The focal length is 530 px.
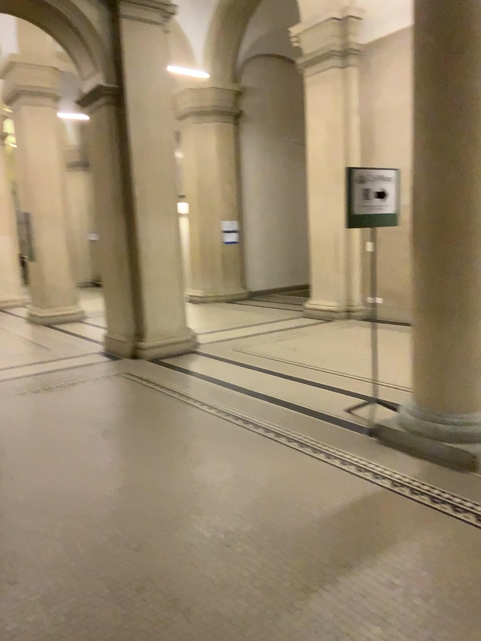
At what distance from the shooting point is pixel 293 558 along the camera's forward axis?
91.3 inches

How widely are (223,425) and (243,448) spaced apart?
491 millimetres

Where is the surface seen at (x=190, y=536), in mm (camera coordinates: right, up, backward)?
(-233, -1055, -2531)

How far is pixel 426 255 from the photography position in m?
3.42

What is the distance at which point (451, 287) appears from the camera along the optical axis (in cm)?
314

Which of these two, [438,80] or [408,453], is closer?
[438,80]

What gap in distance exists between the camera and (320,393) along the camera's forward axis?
15.4 ft

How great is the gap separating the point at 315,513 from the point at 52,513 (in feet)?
4.52

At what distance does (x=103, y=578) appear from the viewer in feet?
7.37

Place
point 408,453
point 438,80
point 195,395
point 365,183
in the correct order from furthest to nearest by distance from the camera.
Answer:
point 195,395 > point 365,183 > point 408,453 > point 438,80

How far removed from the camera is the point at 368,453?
133 inches

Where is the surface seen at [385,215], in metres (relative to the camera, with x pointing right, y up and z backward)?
(1.02, 0.68, -3.71)

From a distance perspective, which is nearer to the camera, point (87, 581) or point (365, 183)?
point (87, 581)

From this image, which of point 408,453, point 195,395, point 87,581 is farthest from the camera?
point 195,395

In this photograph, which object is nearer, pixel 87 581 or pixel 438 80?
pixel 87 581

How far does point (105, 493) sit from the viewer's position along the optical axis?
301 centimetres

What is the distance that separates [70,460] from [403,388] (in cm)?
280

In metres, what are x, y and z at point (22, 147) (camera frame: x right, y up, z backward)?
(-1.73, 1.33, -4.27)

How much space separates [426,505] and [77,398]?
3303 mm

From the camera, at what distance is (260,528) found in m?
2.56

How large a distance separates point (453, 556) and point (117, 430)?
2.53m

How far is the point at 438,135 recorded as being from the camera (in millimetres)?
3131

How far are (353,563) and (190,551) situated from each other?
2.36 feet
